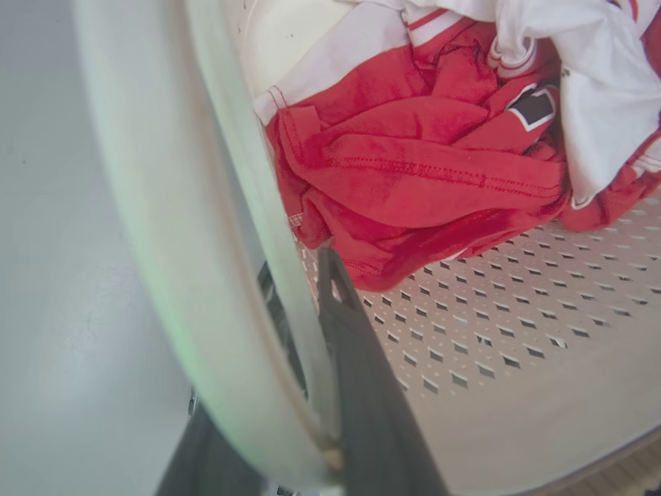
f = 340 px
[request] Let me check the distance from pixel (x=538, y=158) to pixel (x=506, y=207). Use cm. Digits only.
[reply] 3
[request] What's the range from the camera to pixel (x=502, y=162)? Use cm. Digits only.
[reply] 18
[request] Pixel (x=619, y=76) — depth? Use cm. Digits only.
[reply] 17
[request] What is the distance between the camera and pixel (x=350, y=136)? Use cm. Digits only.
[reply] 19
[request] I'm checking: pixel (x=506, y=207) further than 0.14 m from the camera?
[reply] Yes
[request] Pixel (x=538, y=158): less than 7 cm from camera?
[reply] No
